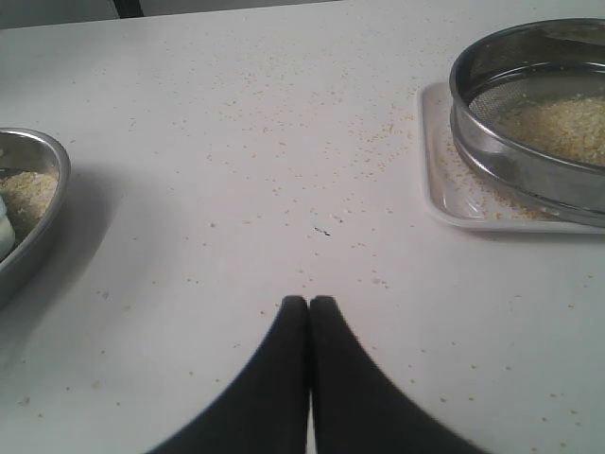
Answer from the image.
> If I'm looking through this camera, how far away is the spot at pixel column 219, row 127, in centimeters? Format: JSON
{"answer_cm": 45}
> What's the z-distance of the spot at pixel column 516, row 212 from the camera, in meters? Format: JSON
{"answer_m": 0.32}
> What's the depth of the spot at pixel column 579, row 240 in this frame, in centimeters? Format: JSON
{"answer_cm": 30}
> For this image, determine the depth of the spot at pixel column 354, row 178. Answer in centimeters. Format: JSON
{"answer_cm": 37}
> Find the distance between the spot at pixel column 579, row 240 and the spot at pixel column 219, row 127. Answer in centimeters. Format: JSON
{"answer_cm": 31}
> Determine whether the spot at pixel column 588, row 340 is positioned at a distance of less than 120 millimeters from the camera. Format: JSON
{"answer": false}
